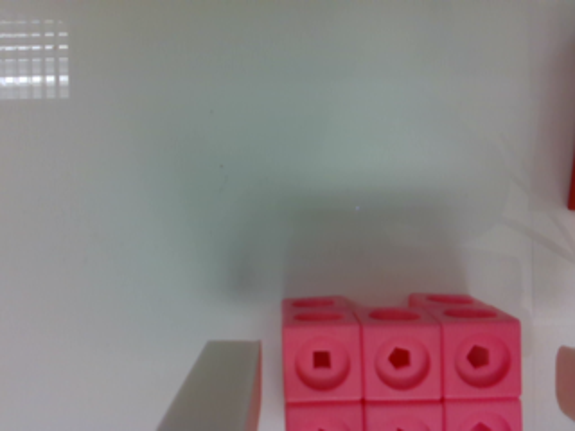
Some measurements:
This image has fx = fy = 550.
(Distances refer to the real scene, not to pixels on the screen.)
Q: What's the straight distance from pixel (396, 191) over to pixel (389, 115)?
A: 2.4 cm
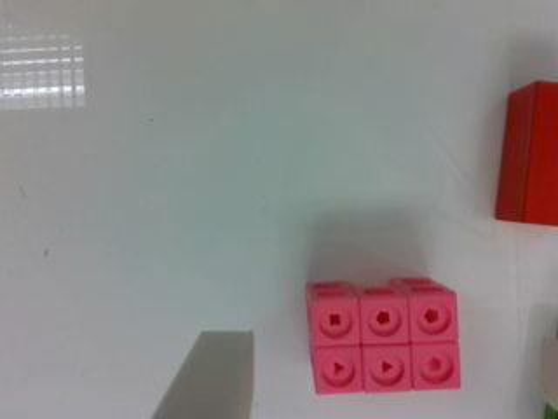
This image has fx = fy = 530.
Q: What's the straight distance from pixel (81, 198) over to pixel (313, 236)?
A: 11.1 cm
